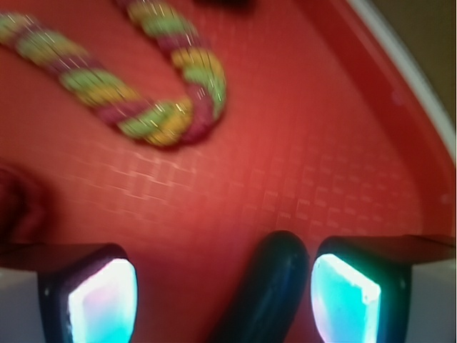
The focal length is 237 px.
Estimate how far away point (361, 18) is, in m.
0.118
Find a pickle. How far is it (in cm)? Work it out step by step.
Pixel: (268, 290)
Endpoints: (241, 283), (296, 312)
Apparent size = sqrt((296 - 241)^2 + (312 - 283)^2) = 62 px
Real size: about 2.3 cm
Depth = focal length * real size / apparent size = 237 * 2.3 / 62 = 8.8 cm
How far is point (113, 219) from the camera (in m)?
0.100
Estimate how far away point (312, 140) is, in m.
0.119
